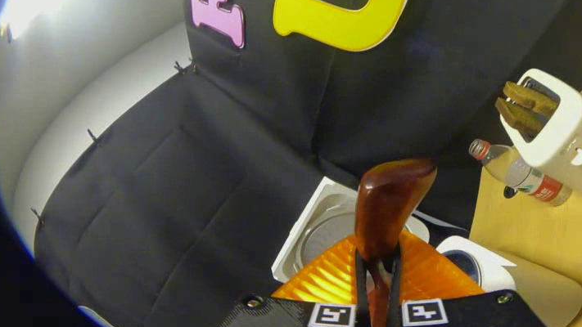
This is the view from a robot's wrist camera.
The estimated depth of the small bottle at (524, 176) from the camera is 281 mm.
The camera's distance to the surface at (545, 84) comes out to 252 mm.
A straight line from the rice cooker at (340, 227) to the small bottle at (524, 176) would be 315 mm long.
